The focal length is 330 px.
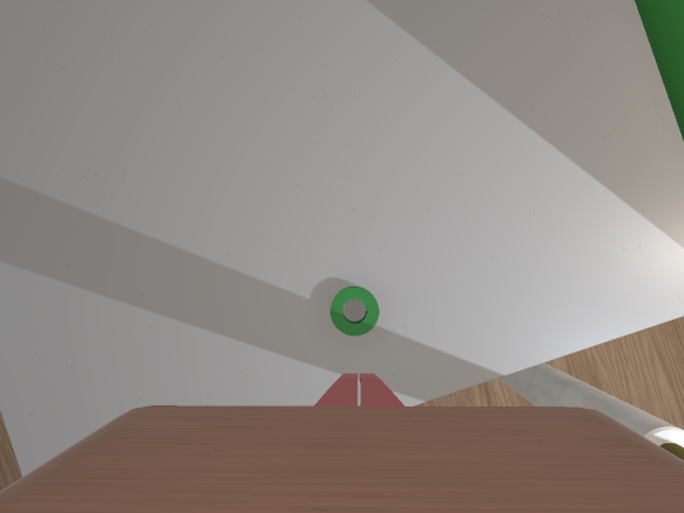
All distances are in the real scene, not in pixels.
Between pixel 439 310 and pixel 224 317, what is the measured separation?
0.295 metres

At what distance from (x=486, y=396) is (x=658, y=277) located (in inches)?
35.78

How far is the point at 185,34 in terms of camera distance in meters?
0.467

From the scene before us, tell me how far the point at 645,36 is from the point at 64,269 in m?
0.856

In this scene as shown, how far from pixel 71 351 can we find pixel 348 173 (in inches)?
17.93

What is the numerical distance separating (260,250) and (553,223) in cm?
40.2

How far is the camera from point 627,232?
0.437 metres

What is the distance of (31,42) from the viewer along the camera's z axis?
473 mm

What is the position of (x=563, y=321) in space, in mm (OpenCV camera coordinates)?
(301, 89, 434)

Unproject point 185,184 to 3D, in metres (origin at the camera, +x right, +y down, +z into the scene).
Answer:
(-0.215, -0.098, 0.458)

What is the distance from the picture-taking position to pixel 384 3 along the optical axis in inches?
18.14

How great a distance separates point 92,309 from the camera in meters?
0.454

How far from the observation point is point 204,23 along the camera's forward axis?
1.532 feet

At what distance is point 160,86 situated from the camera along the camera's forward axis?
0.465m

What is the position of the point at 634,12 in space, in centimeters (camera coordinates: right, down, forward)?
(39.7, -32.8, 45.0)

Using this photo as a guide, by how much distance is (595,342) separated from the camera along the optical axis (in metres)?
0.432

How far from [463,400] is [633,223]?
955 millimetres

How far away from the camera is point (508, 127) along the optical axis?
0.448m
